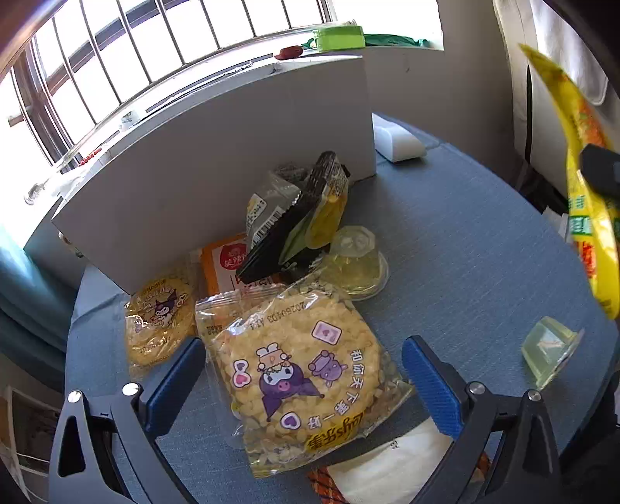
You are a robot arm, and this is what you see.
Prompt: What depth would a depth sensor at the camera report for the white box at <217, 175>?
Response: 15.7 centimeters

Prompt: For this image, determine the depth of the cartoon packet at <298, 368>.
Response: 9.8 centimeters

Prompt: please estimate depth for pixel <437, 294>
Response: 13.7 centimeters

